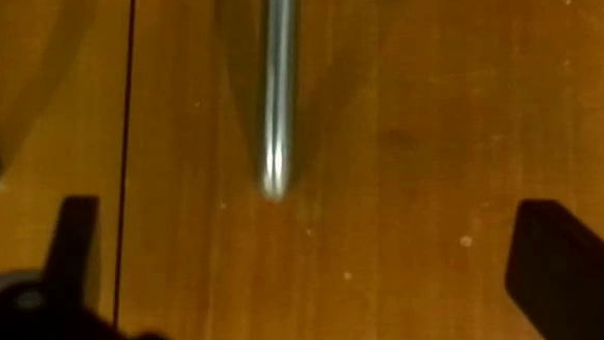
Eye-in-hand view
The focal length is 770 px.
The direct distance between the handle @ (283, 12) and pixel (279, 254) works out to 6.9 cm.
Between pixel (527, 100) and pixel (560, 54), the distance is 1.6 cm.
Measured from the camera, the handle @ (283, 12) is 19.3 cm away.
